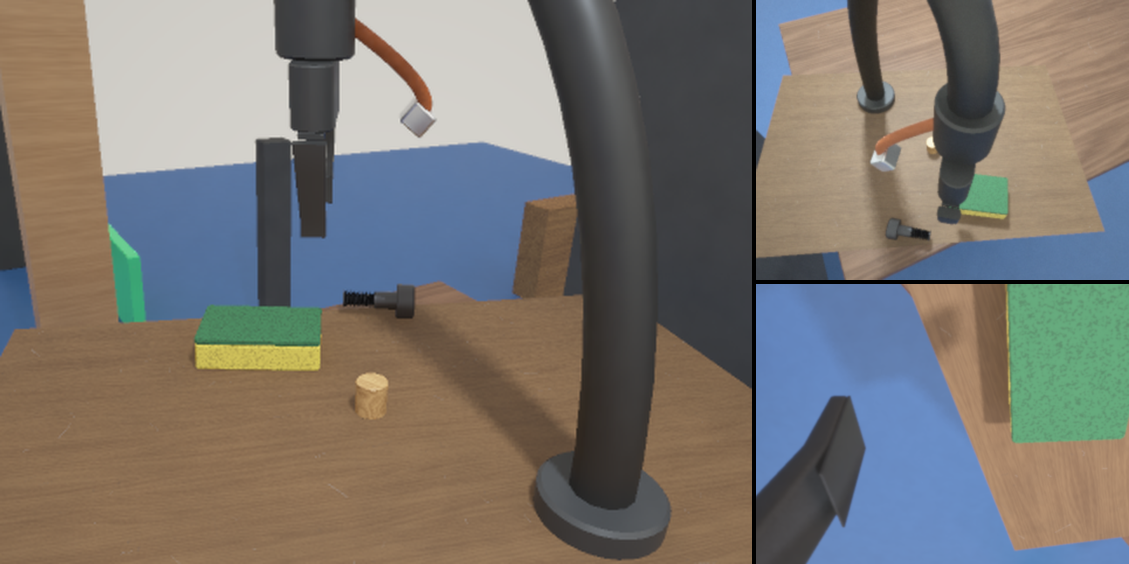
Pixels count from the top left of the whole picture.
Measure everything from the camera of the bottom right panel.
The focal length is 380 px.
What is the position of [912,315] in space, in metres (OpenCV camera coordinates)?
(-0.097, -0.350, 1.231)

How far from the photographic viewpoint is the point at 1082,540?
389 mm

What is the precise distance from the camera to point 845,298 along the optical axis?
3.978 ft

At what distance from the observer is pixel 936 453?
166.9cm

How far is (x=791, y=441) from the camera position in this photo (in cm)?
169.1

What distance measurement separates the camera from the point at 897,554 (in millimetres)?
2265

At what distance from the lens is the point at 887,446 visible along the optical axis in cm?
166.5

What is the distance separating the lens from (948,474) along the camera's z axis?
175.8cm

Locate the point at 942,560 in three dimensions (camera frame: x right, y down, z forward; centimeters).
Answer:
(0.4, 77.4, 227.8)

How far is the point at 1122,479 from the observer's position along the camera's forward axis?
1.055 ft

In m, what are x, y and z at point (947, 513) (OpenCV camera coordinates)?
(0.028, 0.437, 1.958)

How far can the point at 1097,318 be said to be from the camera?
0.190 meters
